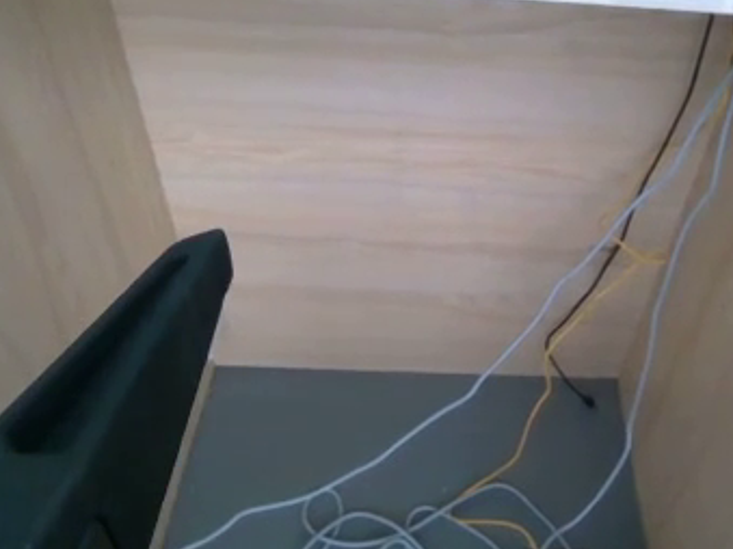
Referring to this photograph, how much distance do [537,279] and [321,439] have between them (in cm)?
44.9

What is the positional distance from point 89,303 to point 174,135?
10.20 inches

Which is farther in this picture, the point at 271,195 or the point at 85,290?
the point at 271,195

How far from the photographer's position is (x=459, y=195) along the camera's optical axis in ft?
3.348

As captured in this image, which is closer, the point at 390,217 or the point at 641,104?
the point at 641,104

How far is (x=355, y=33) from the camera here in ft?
2.846

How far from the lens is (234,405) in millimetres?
1283

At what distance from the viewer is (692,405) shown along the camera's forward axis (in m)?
0.932

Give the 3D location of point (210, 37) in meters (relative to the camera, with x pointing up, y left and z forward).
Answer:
(0.280, 0.179, 0.895)

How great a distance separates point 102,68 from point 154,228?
0.244 meters

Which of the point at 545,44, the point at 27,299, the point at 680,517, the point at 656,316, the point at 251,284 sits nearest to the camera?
the point at 27,299

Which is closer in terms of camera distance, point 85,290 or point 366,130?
point 85,290

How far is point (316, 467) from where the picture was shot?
120.3 cm

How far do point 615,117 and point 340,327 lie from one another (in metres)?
0.575

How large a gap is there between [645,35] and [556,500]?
0.717 meters

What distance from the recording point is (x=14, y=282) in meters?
0.718

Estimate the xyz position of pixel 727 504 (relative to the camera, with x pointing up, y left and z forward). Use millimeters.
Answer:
(-277, -434, 824)

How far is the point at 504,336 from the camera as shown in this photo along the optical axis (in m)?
1.223

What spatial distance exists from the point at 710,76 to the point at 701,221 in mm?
196

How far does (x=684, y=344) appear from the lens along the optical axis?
0.974m

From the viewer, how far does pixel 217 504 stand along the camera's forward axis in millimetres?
1172

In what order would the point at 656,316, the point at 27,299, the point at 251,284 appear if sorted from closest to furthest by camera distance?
1. the point at 27,299
2. the point at 656,316
3. the point at 251,284

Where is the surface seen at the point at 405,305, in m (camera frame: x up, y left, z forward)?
(-0.052, -0.069, 1.194)
